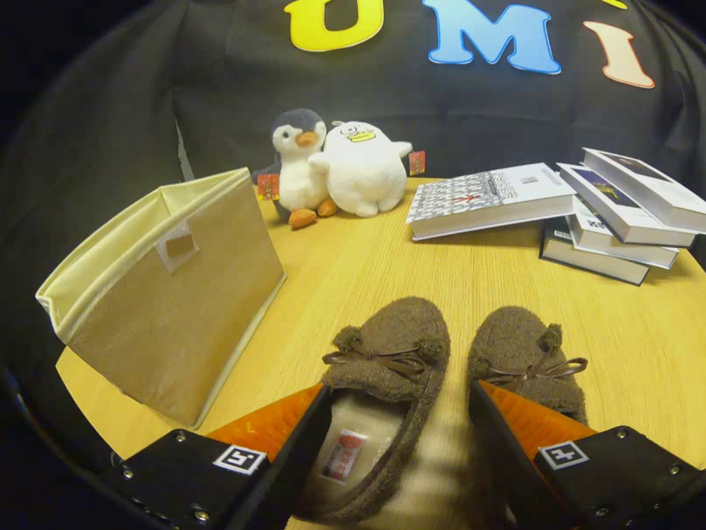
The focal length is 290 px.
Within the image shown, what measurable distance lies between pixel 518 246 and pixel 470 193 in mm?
120

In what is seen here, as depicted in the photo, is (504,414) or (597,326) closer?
(504,414)

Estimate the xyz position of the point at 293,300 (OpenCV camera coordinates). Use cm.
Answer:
(-7.5, 5.0, 35.1)

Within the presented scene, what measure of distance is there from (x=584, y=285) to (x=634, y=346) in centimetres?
11.2

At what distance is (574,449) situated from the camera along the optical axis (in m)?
0.051

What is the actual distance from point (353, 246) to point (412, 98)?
1.674 ft

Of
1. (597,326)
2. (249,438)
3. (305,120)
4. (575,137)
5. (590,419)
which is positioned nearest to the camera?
(249,438)

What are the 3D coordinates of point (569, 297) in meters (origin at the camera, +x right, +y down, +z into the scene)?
(0.245, 0.041, 0.257)

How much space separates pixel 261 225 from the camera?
0.327 metres

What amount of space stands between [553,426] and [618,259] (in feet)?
1.059

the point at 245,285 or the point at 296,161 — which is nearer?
the point at 245,285

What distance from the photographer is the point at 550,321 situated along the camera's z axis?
0.793 feet

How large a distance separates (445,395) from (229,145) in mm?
967

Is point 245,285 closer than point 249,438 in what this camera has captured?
No

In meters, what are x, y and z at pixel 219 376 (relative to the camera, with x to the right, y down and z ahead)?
(-0.148, 0.132, 0.261)

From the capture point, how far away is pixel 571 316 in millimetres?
237

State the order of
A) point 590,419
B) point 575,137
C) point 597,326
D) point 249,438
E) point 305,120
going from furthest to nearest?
point 575,137
point 305,120
point 597,326
point 590,419
point 249,438

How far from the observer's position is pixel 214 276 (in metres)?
0.261

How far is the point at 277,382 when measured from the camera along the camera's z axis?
0.256 metres

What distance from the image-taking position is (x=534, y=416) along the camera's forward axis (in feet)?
0.286

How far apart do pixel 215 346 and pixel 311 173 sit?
34.8cm

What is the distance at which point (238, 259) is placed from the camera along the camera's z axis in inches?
11.63

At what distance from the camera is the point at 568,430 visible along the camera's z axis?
0.068 m
